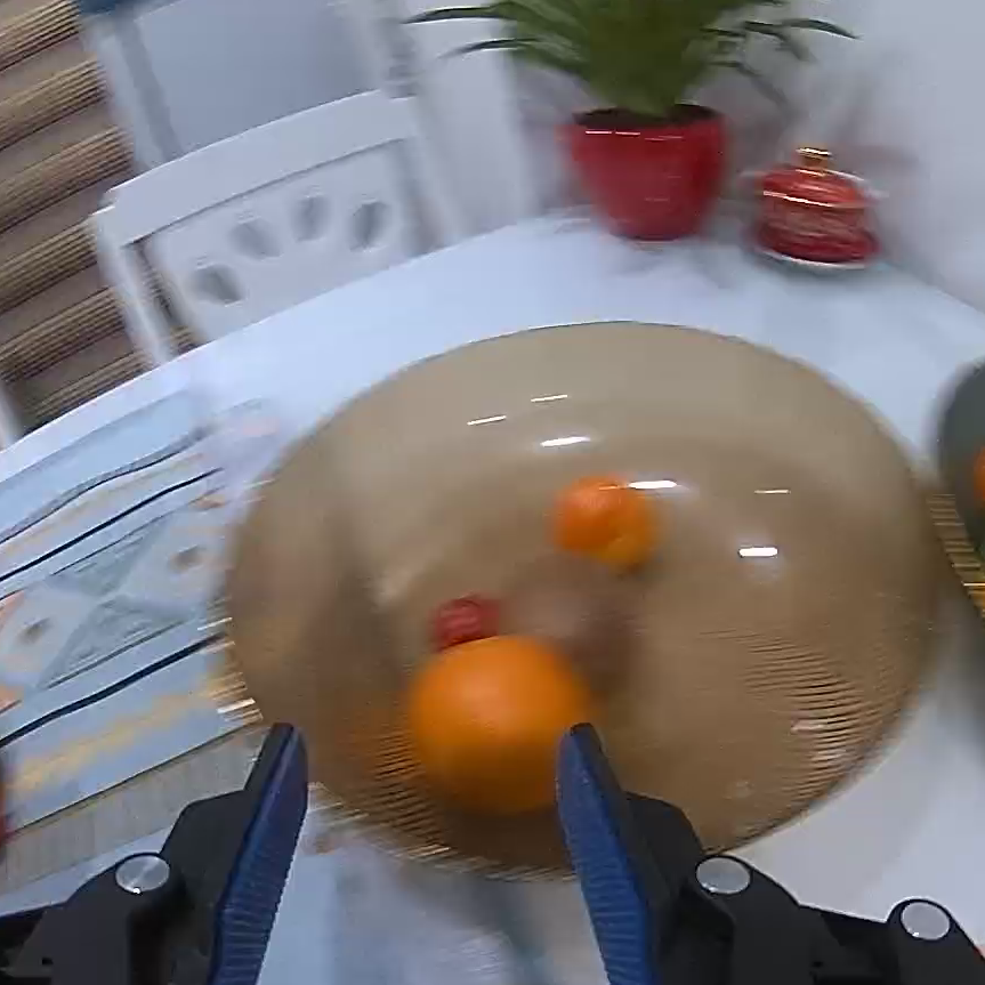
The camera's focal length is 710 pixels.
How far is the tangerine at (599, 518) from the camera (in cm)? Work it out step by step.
Actual span ≈ 4.7 cm
Opposite edges: (556, 501), (656, 541)
Span in pixels = √((656 - 556)² + (541 - 501)²) = 108 px
Depth = focal length · actual span / span in pixels = 710 · 4.7 / 108 = 30.9 cm
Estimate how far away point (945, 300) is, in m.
0.42
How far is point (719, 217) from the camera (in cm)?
58.6
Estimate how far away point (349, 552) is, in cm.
32.1
